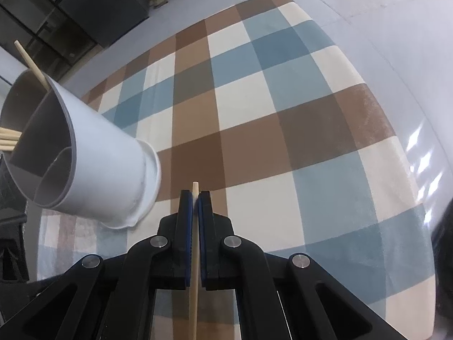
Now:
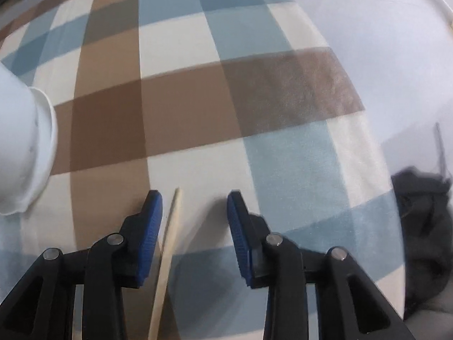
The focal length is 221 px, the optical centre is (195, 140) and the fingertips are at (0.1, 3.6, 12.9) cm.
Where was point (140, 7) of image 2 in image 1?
[213, 69]
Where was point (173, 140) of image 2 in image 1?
[243, 175]
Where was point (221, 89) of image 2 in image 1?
[277, 134]
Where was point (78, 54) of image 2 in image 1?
[170, 112]
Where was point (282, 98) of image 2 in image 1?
[323, 135]
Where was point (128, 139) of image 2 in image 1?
[212, 175]
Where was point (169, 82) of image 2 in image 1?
[240, 132]
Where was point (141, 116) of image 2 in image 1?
[221, 158]
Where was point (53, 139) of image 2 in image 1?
[158, 176]
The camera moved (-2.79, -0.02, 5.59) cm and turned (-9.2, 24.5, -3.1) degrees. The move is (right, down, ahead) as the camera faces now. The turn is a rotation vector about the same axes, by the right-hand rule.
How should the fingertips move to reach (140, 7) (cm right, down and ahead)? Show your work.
In image 1: (213, 69)
Lens distortion: too large to triangulate
Estimated depth ~ 19.5 cm
Right of the camera ~ -5.7 cm
Down from the camera ~ -13.8 cm
Offset = (right, down, depth) - fingertips = (-5.7, -13.8, 19.5) - (0.1, 3.6, 12.9) = (-5.8, -17.4, 6.6) cm
Is that point where the fingertips would close? no
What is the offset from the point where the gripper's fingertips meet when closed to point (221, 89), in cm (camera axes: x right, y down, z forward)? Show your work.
In image 1: (277, 134)
Lens distortion: too large to triangulate
Estimated depth ~ 15.1 cm
Right of the camera = (x - centre x) * depth / focal length = (221 - 195) * 15.1 / 221 = 1.8 cm
Down from the camera = (y - centre y) * depth / focal length = (89 - 140) * 15.1 / 221 = -3.5 cm
Offset = (right, down, depth) - fingertips = (1.8, -3.5, 15.1) - (0.1, 3.6, 12.9) = (1.7, -7.1, 2.2) cm
Is that point where the fingertips would close? no
